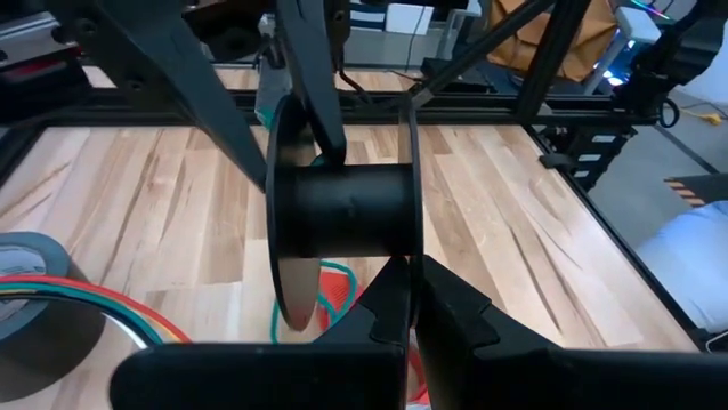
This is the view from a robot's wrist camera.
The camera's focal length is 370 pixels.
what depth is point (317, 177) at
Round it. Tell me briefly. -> Somewhere near 11 centimeters.
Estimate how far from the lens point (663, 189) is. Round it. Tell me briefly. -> About 193 centimeters.
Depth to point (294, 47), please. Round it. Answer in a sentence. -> It's about 11 centimeters away.
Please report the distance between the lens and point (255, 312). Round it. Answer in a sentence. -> The camera is 35 centimeters from point (255, 312).
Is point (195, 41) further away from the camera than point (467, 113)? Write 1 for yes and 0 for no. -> 0
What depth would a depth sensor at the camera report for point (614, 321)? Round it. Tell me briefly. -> 38 centimeters from the camera.
